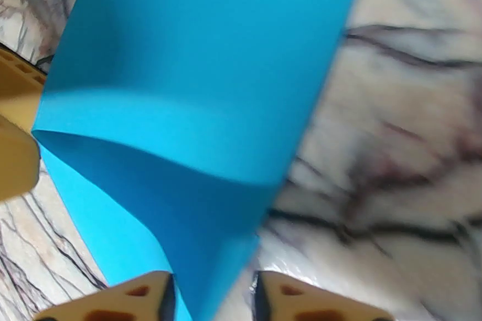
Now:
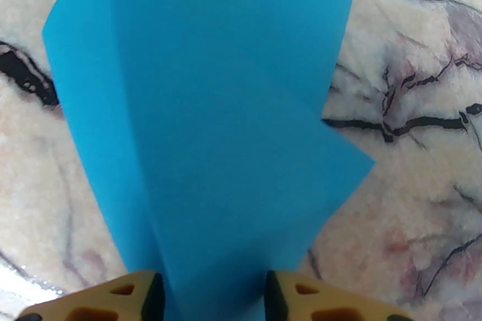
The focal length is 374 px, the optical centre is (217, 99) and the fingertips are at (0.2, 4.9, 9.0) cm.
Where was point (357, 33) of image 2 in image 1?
[326, 123]
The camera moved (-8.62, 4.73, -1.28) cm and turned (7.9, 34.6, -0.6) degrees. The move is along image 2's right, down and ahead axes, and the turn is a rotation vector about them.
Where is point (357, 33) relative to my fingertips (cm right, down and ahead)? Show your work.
In image 1: (326, 123)
Lens distortion: small
With the camera's turn undone = (326, 123) rotated by (-7.9, -34.6, 0.6) degrees = (92, 178)
Parallax in x = 92 - 357 = -265 px
Pixels from centre = 92 - 217 = -125 px
Depth = (focal length * move right - pixels from centre * move ahead) / parallax = (374 * (-8.62) - (-125) * (-1.28)) / (-265) = (-3223.88 - 160) / (-265) = -3383.88 / (-265) = 12.8 cm
Right of the camera: about 5.1 cm
Down from the camera: about -2.4 cm
From the fingertips = (right, down, depth) - fingertips = (5.1, -2.4, 12.8) - (0.2, 4.9, 9.0) = (4.9, -7.3, 3.8) cm
Between the fingers? no
